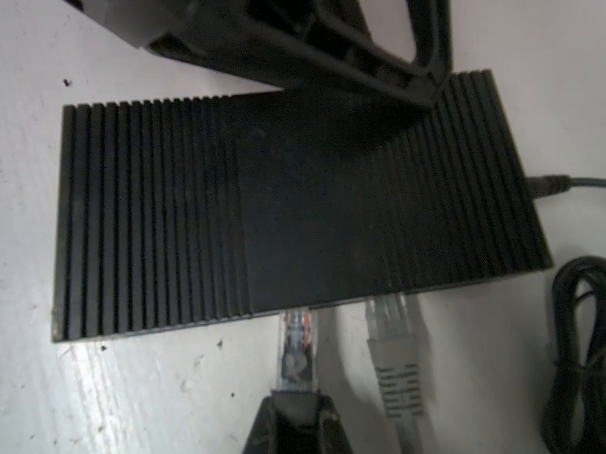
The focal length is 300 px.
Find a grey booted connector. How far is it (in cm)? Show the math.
Position in the image: (394, 352)
Opposite edges: (384, 407), (422, 399)
Span in the image = sqrt((422 - 384)^2 + (407 - 399)^2) = 39 px
True span: about 1.1 cm
Depth = focal length * true span / span in the image = 300 * 1.1 / 39 = 8.5 cm
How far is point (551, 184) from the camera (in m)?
0.119
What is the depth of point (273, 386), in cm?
10.0
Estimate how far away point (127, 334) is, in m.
0.082
